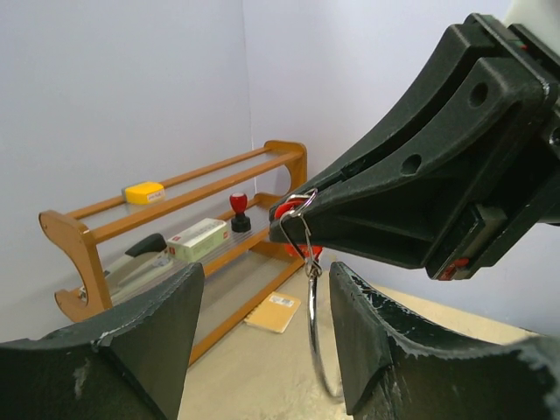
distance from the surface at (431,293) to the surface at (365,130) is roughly 0.382 m
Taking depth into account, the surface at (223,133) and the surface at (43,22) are 0.393 m apart.
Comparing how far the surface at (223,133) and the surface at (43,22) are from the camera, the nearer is the surface at (43,22).
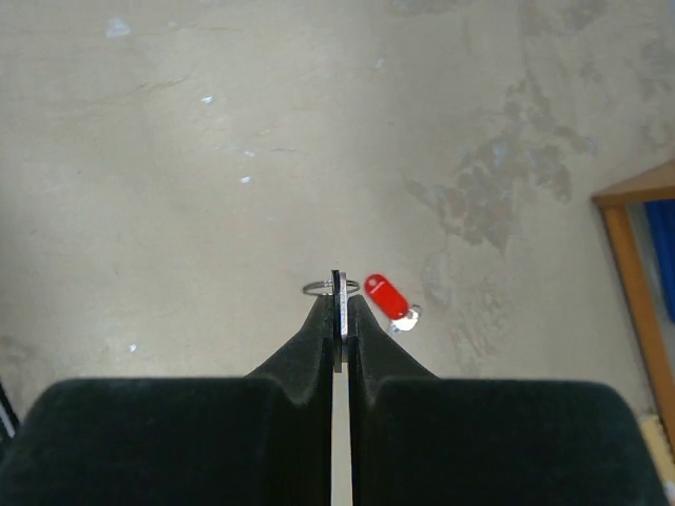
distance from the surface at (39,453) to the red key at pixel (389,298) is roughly 0.348 m
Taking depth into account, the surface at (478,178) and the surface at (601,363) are 0.233 m apart.
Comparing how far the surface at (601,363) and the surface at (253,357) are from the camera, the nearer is the surface at (253,357).
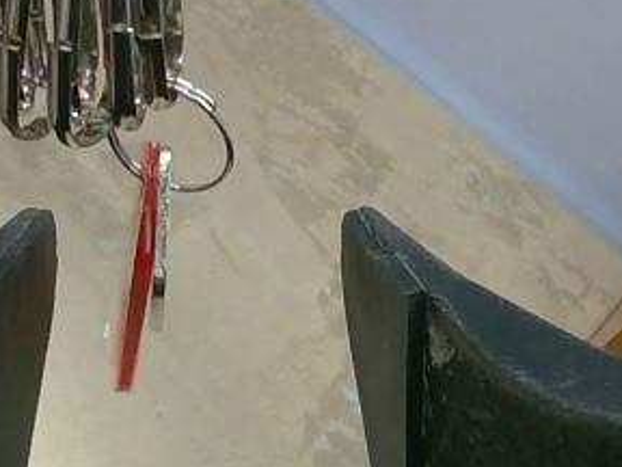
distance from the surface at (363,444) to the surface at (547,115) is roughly 0.304 m
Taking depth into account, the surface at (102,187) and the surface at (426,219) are 0.215 m apart.
